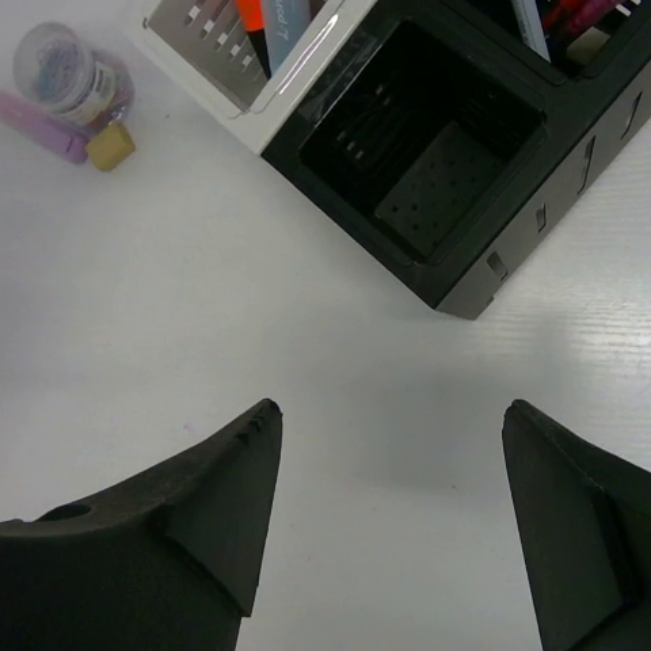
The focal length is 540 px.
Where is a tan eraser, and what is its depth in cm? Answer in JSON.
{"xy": [113, 145], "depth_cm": 40.3}
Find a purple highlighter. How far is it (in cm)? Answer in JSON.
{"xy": [10, 109], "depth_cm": 42.9}
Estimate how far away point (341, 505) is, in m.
0.360
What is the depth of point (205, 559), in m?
0.089
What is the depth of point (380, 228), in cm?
22.4
